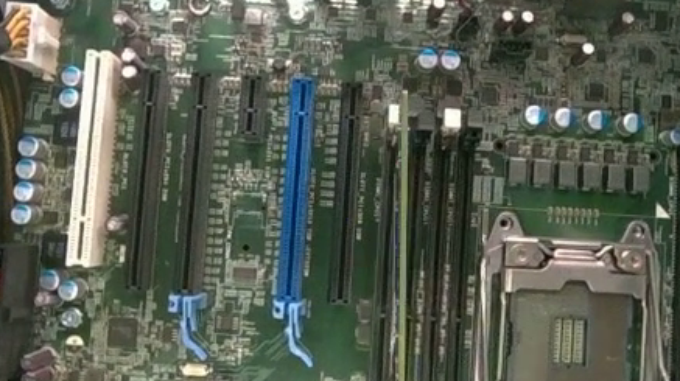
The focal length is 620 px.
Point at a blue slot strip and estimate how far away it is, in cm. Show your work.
Location: (288, 305)
Edges: (292, 352), (295, 78)
Size in pixels = √((295 − 292)² + (352 − 78)²) = 274 px
Actual size ≈ 10.8 cm
Depth = focal length × actual size ÷ size in pixels = 620 × 10.8 ÷ 274 = 24.4 cm
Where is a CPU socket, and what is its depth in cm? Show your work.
Location: (568, 352)
Edges: (475, 334), (661, 347)
Size in pixels = √((661 − 475)² + (347 − 334)²) = 186 px
Actual size ≈ 7.7 cm
Depth = focal length × actual size ÷ size in pixels = 620 × 7.7 ÷ 186 = 25.7 cm
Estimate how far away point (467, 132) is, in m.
0.245
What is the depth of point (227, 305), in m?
0.250
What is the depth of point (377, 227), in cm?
25.4
